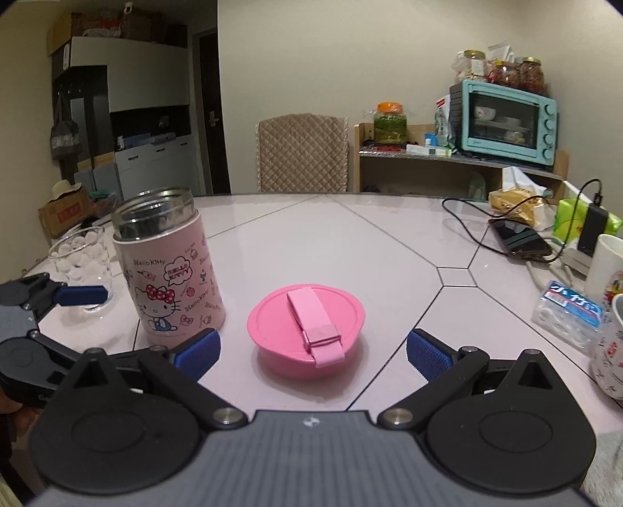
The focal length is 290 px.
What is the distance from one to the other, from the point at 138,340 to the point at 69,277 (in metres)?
0.125

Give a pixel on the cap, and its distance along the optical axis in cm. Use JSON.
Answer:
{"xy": [306, 330], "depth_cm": 19.4}

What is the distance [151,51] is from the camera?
183.3 centimetres

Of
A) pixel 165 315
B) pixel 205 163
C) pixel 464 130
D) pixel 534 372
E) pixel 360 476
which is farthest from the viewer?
pixel 205 163

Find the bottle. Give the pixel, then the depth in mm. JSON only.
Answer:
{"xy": [169, 269], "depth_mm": 205}

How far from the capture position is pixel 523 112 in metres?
0.811

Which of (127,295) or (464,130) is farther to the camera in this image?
(464,130)

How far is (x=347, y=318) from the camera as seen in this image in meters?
0.220

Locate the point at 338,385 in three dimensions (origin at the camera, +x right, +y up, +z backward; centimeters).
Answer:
(1.8, -9.1, -20.4)

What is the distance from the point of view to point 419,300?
0.957 feet

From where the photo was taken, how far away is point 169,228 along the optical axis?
200 millimetres

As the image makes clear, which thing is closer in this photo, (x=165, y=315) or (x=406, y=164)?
(x=165, y=315)

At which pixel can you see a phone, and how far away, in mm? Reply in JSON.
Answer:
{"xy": [520, 238], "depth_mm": 375}

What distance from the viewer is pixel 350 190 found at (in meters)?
1.332

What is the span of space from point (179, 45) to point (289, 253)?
326.7 centimetres

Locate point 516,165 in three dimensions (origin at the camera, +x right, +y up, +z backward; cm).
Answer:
(78.3, 37.8, -87.6)

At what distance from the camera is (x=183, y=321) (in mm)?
226

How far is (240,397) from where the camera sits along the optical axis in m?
0.195

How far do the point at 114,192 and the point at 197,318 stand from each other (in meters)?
2.390

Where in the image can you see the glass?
(82, 261)

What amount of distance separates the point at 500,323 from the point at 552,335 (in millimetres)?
64

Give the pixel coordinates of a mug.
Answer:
[608,269]
